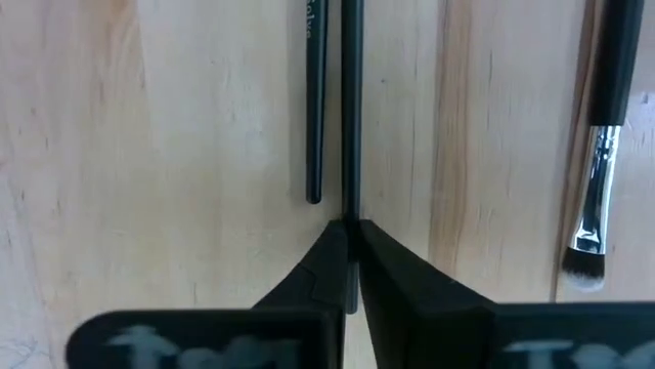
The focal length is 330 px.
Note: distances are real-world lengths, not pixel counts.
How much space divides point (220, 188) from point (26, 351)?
8.0cm

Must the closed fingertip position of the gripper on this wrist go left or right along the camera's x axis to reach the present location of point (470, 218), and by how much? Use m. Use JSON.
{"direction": "right", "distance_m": 0.030}

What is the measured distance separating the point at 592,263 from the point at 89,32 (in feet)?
0.49

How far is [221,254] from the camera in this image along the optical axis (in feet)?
0.31

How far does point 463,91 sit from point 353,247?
0.168 ft

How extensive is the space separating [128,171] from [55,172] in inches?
0.76

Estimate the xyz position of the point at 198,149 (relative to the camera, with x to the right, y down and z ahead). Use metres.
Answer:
(-0.033, -0.009, 0.087)

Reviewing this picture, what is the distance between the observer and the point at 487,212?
0.09m

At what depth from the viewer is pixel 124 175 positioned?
8.8 centimetres

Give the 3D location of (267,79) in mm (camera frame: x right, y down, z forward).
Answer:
(-14, -25, 82)

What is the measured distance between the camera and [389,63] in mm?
83

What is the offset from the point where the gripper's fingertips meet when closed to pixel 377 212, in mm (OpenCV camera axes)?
(4, -10, -17)

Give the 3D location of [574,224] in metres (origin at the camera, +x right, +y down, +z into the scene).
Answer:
(0.072, 0.013, 0.095)

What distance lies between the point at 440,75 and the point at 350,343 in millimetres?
82

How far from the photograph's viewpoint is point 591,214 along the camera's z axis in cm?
9.4

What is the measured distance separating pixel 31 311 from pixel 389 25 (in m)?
0.13

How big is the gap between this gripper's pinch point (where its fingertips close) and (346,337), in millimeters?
31

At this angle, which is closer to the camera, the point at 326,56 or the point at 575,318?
the point at 575,318

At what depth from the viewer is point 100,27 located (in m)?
0.08

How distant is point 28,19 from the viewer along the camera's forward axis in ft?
0.26

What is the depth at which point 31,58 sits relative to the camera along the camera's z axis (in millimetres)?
80

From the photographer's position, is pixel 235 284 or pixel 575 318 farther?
pixel 235 284

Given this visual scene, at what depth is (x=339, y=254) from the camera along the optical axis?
0.08 metres

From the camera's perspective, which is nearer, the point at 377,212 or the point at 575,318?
the point at 575,318

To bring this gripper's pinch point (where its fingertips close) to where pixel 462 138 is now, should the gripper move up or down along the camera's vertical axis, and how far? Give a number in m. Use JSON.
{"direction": "up", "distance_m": 0.030}
